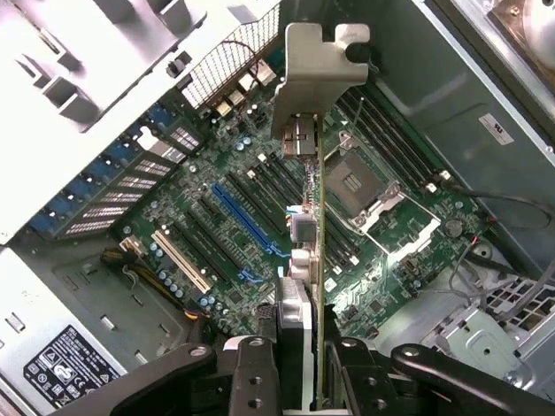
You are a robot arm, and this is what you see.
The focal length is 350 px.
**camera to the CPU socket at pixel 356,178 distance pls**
~38.8 cm

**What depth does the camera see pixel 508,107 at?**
~24.3 cm

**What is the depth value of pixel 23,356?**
~24.1 cm

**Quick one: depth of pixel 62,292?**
~25.0 cm

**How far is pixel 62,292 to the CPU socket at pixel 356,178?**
~29.6 cm

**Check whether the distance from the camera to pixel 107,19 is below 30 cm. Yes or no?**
no

